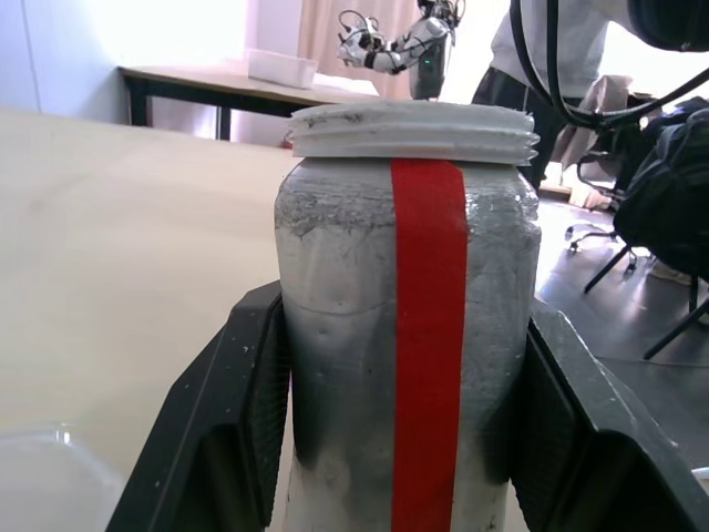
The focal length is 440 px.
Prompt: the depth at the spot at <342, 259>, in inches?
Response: About 2.5 inches.

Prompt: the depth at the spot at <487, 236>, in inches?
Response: About 2.5 inches.

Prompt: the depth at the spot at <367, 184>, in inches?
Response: About 2.6 inches.

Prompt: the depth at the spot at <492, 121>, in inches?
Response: About 2.6 inches.

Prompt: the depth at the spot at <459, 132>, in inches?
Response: About 2.6 inches.

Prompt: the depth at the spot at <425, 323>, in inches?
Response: About 2.5 inches.

